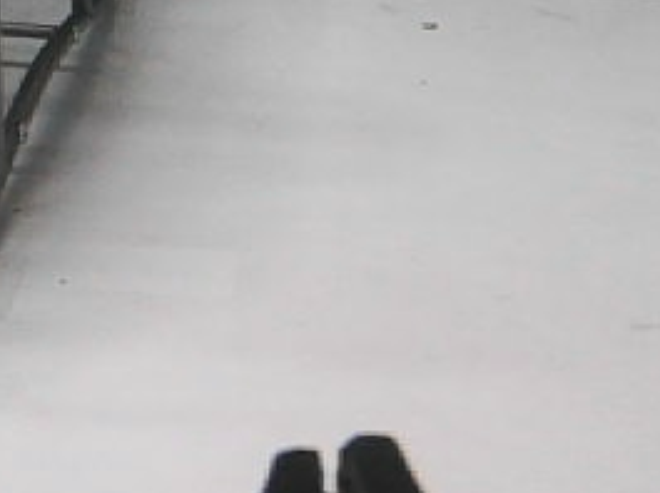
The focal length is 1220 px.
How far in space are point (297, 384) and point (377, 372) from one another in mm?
28

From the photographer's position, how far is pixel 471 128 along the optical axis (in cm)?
56.8

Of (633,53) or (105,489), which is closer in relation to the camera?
(105,489)

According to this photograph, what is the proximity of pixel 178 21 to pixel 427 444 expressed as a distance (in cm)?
35.3

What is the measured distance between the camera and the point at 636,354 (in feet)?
1.387

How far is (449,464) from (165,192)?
7.54 inches

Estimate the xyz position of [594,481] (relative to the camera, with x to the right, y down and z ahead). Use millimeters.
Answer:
(80, 71, 370)

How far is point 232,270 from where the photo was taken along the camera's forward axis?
1.513ft

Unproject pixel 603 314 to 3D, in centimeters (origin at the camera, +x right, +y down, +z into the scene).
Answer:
(9.9, 2.5, 44.2)

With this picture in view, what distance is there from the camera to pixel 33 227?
18.97 inches

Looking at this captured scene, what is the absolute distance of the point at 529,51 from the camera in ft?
2.116

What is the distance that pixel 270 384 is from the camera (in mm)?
405

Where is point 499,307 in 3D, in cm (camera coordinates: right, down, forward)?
(6.2, 2.2, 44.5)

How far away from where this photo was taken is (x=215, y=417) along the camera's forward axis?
1.280ft

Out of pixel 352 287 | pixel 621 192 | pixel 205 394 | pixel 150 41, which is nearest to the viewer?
pixel 205 394

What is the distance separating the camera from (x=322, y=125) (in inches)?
22.27

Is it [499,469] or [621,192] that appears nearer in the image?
[499,469]

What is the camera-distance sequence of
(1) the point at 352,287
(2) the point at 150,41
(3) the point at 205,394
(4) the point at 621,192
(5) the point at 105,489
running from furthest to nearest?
(2) the point at 150,41, (4) the point at 621,192, (1) the point at 352,287, (3) the point at 205,394, (5) the point at 105,489

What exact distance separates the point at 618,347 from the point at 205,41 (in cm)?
30.7

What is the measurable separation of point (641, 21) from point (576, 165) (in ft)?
0.597

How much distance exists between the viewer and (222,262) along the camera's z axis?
464mm

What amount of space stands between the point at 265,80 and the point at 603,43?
190mm
